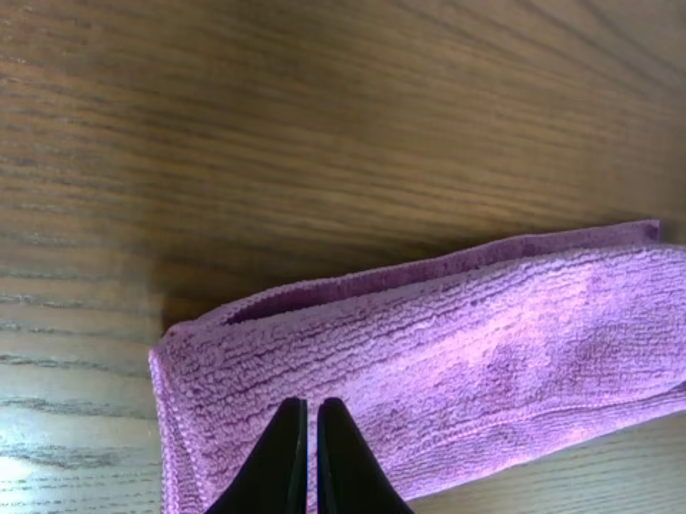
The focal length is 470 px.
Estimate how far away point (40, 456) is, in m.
0.165
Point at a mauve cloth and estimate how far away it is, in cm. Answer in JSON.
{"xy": [498, 350], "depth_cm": 22.2}
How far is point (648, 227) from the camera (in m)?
0.275
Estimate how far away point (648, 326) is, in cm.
23.7
